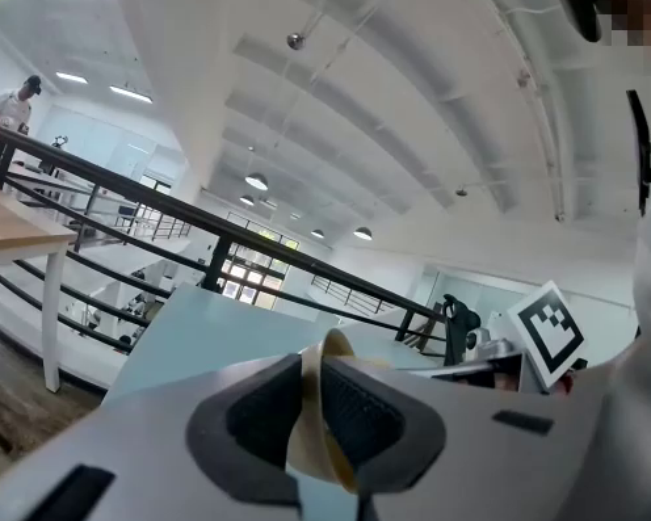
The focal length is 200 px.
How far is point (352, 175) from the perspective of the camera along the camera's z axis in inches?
195.19

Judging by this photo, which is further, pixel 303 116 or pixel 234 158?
pixel 234 158

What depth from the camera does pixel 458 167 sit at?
3.480 metres

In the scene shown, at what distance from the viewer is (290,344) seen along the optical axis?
52.4cm

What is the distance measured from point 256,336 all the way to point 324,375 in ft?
1.441

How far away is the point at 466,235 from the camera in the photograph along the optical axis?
15.327 ft

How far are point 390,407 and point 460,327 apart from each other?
51.85 inches

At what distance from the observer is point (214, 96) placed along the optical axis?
2.998 meters

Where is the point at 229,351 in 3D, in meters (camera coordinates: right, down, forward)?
(-0.194, 0.185, 0.354)

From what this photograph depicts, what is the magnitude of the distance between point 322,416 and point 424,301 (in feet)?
20.423

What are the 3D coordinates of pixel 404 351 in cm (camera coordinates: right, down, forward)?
(42.0, 47.3, 95.7)

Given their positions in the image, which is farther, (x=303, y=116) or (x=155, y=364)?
(x=303, y=116)

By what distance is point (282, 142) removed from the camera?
4.491 meters

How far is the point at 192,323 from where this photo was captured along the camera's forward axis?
0.373 meters

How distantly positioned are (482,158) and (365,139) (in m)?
2.340

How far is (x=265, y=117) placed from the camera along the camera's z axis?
3828mm

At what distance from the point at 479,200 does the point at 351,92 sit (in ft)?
12.769

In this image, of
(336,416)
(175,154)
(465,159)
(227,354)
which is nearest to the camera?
(336,416)

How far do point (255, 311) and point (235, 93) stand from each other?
4911mm

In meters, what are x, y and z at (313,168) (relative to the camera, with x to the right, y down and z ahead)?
(-0.326, -2.567, 5.226)

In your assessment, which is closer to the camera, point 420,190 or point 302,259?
point 302,259

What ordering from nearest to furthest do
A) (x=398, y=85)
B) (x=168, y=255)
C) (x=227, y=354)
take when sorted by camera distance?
1. (x=227, y=354)
2. (x=168, y=255)
3. (x=398, y=85)

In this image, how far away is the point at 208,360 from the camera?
0.291m
